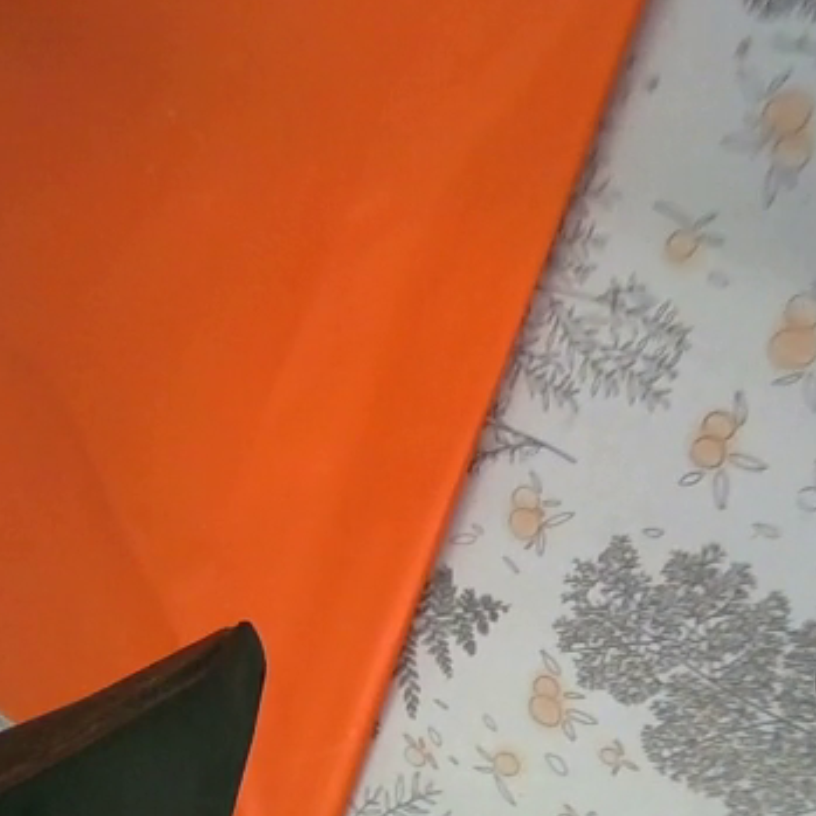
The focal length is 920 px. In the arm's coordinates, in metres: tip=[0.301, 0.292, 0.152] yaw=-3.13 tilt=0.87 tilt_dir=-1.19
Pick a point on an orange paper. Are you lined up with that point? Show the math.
Orange paper: at (223, 227)
Where the gripper would land if lowered vertically: (716, 571)
Gap right in the picture ≈ -0.169 m
Gap up in the picture ≈ 0.110 m
Picture right, in the arm's axes = (cos(yaw), sin(yaw)) = (cos(-3.13), sin(-3.13)) = (-1.000, -0.012)
Picture up, in the arm's axes = (-sin(yaw), cos(yaw)) = (0.012, -1.000)
Move = gap right × picture right + gap up × picture up = -0.169 × (-1.000, -0.012) + 0.110 × (0.012, -1.000) = (0.170, -0.108) m
New position = tip + move = (0.301, 0.292) + (0.170, -0.108) = (0.471, 0.184) m
Length of the move = √(0.170² + (-0.108)²) = 0.201 m
Lined up (within 0.02 m)? 0.201 ≥ 0.02, so no
